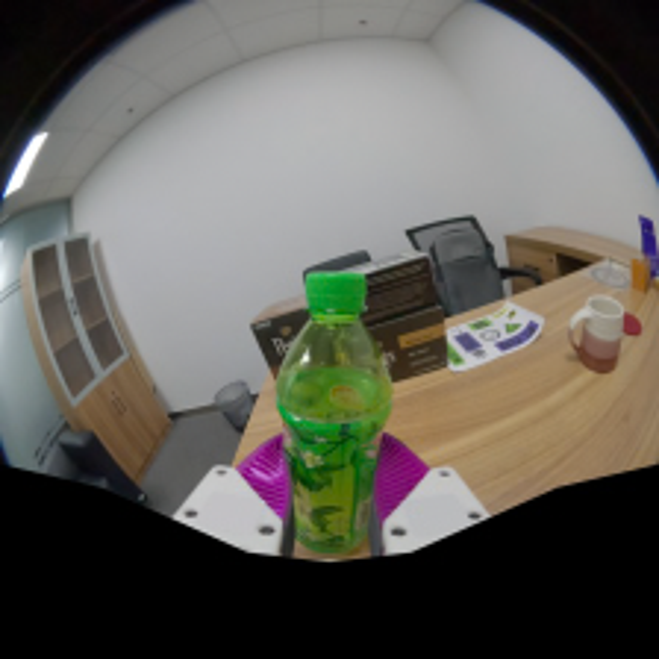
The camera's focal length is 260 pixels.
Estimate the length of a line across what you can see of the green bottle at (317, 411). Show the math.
Real size ~ 4.0 cm
Edge pixels: (280, 411), (386, 411)
Size in pixels = 386 - 280 = 106 px
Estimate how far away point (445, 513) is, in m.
0.06
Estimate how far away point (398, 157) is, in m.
1.28
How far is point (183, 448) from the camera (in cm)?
161.7
